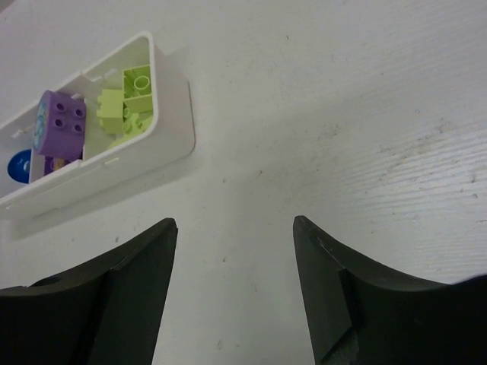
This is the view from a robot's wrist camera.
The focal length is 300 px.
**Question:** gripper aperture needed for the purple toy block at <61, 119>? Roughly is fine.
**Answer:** 5 centimetres.

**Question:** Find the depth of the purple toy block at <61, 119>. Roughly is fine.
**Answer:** 26 centimetres.

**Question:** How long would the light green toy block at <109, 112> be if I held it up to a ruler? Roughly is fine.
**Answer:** 4 centimetres.

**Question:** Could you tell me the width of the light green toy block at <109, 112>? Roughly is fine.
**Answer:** 2 centimetres.

